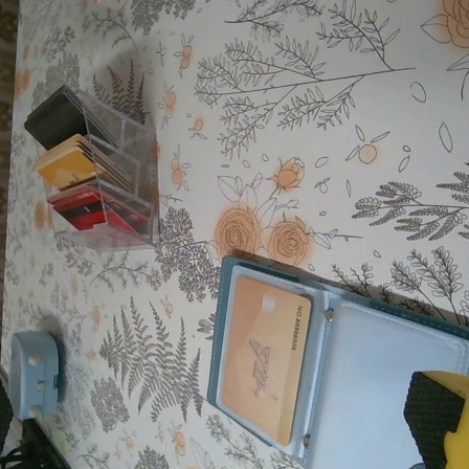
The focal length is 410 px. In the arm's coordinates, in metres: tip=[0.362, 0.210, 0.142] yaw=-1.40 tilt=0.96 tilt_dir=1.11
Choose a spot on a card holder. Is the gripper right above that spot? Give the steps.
Card holder: pixel (389, 374)
Where the gripper would land: (420, 330)
Error right in the picture ≈ -0.014 m
Error up in the picture ≈ -0.020 m
Picture right, in the arm's axes = (cos(yaw), sin(yaw)) = (cos(-1.40), sin(-1.40)) = (0.170, -0.985)
Picture up, in the arm's axes = (-sin(yaw), cos(yaw)) = (0.985, 0.170)
Move = error right * picture right + error up * picture up = -0.014 * (0.170, -0.985) + (-0.020) * (0.985, 0.170) = (-0.022, 0.010) m
Target = tip + move = (0.362, 0.210) + (-0.022, 0.010) = (0.340, 0.220) m
Distance to move = sqrt((-0.022)^2 + 0.010^2) = 0.024 m
Lined up (within 0.02 m)? 0.024 >= 0.02, so no
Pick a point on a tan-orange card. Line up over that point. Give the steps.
Tan-orange card: pixel (262, 353)
Where the gripper would land: (420, 330)
Error right in the picture ≈ -0.088 m
Error up in the picture ≈ -0.022 m
Picture right, in the arm's axes = (cos(yaw), sin(yaw)) = (cos(-1.40), sin(-1.40)) = (0.170, -0.985)
Picture up, in the arm's axes = (-sin(yaw), cos(yaw)) = (0.985, 0.170)
Move = error right * picture right + error up * picture up = -0.088 * (0.170, -0.985) + (-0.022) * (0.985, 0.170) = (-0.037, 0.083) m
Target = tip + move = (0.362, 0.210) + (-0.037, 0.083) = (0.325, 0.293) m
Distance to move = sqrt((-0.037)^2 + 0.083^2) = 0.091 m
Lined up already (within 0.02 m)? 0.091 >= 0.02, so no
